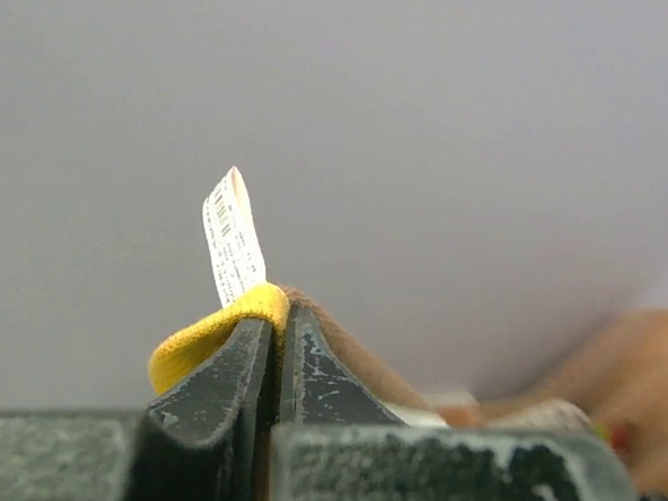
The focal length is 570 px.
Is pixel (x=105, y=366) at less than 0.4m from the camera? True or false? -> false
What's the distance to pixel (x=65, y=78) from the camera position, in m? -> 0.414m
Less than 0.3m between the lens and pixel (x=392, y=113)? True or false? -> false
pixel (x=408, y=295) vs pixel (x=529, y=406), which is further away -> pixel (x=529, y=406)
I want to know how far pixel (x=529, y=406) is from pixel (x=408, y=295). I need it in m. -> 0.322m
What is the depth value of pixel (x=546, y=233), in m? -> 0.686m
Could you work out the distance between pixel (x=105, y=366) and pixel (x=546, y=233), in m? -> 0.531m
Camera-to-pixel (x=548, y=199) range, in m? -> 0.649m
